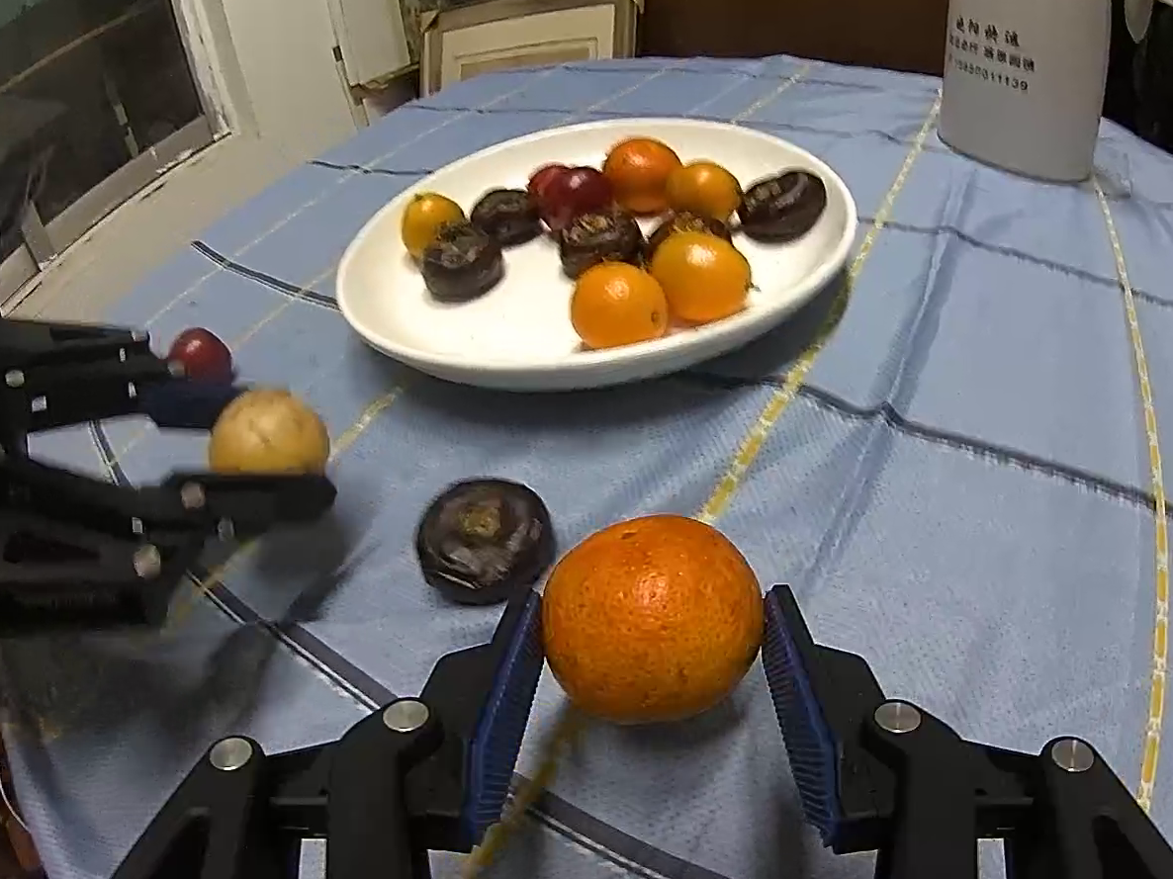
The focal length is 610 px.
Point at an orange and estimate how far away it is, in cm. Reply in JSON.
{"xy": [651, 615], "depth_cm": 10.5}
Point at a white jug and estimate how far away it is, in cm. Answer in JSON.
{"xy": [1032, 3], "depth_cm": 27.8}
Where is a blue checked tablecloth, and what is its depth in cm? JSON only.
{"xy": [998, 466], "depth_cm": 19.0}
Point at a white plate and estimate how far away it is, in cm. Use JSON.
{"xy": [492, 337], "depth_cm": 25.7}
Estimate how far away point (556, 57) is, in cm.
119.7
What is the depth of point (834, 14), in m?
0.950
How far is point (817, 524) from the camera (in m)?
0.182
